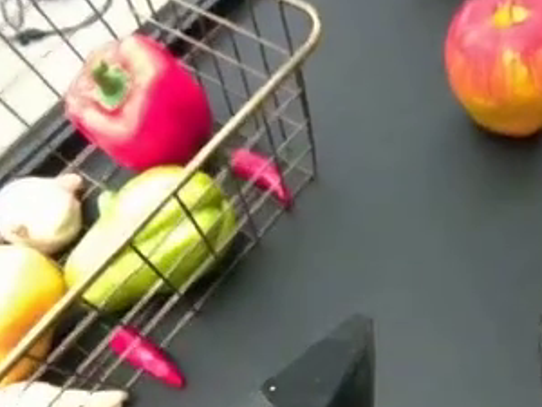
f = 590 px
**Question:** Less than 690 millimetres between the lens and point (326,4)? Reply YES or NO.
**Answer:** YES

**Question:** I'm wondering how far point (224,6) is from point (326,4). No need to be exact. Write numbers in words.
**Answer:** eighty-two millimetres

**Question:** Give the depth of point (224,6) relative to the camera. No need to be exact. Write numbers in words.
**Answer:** five hundred millimetres

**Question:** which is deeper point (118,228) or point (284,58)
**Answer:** point (284,58)

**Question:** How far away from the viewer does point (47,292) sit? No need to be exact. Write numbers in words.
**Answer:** three hundred forty-five millimetres

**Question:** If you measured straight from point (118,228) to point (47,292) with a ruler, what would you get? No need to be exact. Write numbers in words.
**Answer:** fifty-one millimetres

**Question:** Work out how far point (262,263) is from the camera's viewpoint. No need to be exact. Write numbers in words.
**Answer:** three hundred seventy millimetres

